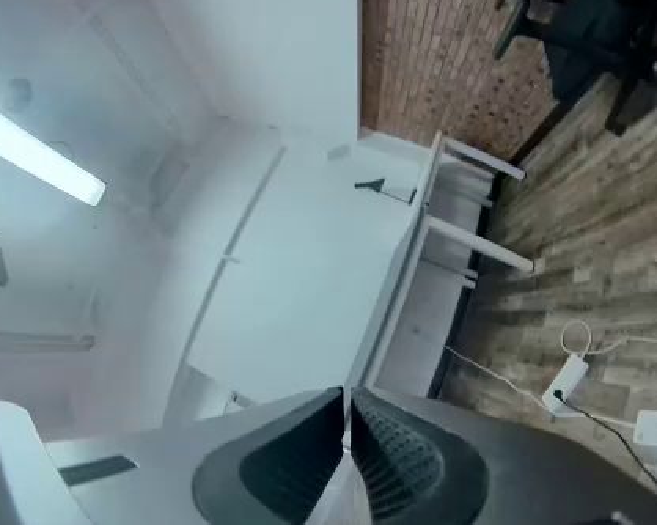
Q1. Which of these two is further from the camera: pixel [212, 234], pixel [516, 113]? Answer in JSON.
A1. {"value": "pixel [212, 234]"}

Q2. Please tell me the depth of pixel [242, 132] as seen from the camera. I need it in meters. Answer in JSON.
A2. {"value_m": 2.16}

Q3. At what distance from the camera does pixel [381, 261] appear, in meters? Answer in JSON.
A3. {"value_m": 1.80}

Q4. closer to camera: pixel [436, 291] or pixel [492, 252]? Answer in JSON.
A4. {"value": "pixel [492, 252]"}

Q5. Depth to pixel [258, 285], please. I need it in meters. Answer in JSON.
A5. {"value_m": 1.86}

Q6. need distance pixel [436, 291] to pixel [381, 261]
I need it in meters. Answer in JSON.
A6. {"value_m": 0.48}

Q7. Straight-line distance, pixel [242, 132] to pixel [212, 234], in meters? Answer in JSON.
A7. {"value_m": 1.08}

